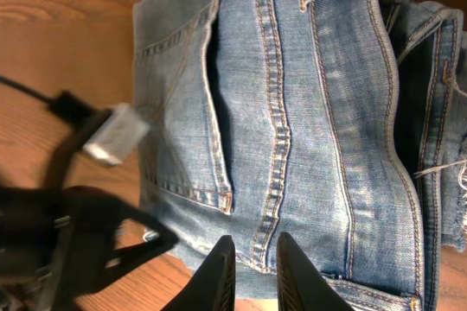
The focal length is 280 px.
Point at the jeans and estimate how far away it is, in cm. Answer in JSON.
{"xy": [301, 107], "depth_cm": 20.8}
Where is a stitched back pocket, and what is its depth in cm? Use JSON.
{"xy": [182, 161], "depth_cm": 27.2}
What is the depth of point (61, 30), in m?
0.35
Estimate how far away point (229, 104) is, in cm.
24.4
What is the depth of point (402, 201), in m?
0.18
